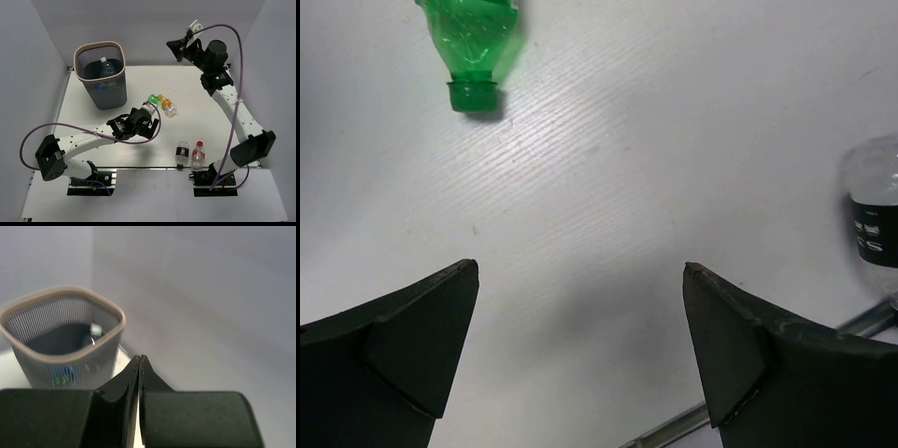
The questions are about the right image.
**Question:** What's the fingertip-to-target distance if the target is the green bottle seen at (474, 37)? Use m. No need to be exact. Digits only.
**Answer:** 0.16

